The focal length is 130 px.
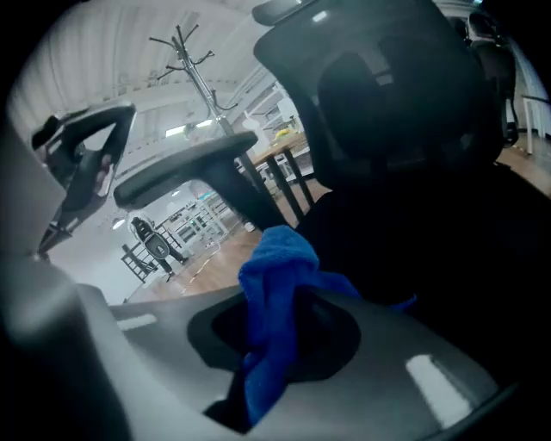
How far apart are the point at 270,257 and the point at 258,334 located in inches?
2.33

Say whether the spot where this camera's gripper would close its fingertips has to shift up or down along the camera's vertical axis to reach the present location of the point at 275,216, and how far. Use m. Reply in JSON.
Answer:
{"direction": "up", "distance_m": 0.056}

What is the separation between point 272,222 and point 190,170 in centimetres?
16.4

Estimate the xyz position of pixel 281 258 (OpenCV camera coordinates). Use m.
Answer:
(0.003, 0.029, 0.090)

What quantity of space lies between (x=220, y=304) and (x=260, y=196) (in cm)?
19.4

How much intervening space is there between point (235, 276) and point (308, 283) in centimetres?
121.4

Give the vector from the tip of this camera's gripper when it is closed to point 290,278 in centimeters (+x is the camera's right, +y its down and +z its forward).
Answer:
(1.7, -0.8, -1.5)

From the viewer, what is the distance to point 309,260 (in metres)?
0.10

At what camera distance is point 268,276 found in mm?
90

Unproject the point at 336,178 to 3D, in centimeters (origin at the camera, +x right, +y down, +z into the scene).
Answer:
(14.7, -9.8, 30.1)

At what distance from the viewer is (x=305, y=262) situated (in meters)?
0.10

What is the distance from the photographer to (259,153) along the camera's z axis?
90.3cm

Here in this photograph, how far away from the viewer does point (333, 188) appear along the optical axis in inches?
12.71

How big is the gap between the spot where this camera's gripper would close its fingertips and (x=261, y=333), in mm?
44

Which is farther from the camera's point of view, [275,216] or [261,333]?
[275,216]

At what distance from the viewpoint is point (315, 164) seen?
314 millimetres

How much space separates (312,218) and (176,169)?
25.8 centimetres

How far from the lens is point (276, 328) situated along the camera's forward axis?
7.8 cm

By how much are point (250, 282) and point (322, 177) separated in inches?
12.44

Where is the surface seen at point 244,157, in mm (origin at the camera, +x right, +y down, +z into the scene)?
(-148, -273, 543)

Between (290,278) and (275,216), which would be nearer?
(290,278)

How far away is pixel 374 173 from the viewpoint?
0.773 feet

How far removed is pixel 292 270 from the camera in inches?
3.69
